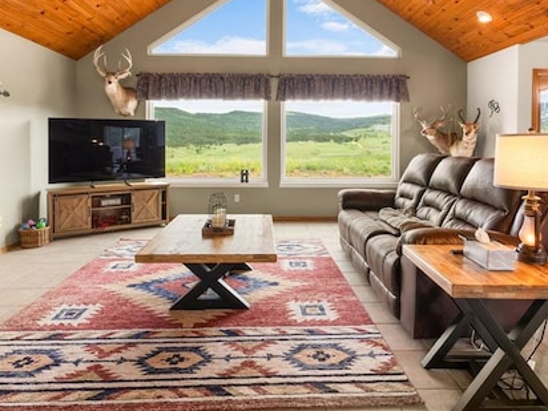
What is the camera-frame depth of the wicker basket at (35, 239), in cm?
483.6
